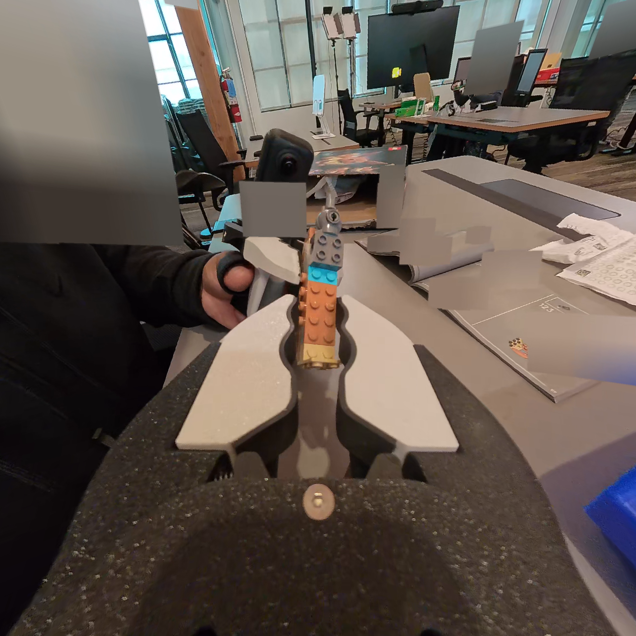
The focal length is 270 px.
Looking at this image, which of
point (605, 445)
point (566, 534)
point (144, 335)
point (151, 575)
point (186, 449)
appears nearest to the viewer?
point (151, 575)

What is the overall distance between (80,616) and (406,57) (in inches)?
255.12

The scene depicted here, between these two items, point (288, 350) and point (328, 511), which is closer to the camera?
point (328, 511)

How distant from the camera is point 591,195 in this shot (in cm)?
50.3

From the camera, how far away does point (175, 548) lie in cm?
4.4

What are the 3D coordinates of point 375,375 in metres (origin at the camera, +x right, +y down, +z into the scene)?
(0.018, 0.018, 0.082)

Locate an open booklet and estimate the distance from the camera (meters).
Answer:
(499, 326), 0.278 meters

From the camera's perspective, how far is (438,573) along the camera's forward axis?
0.04m

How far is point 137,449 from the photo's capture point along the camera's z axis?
61 mm

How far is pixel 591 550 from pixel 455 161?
910 mm

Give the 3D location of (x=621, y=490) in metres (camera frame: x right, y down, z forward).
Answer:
(0.141, 0.080, 0.124)

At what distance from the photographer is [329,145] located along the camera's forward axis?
1.89 metres

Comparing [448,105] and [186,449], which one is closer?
[186,449]

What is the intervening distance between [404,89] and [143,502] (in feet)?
21.74

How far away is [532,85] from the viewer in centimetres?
247.1

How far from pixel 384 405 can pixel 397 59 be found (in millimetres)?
6365

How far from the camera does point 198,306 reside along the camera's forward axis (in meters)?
0.29

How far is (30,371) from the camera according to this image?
175 millimetres

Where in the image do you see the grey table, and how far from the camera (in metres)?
(530, 427), 0.201 metres
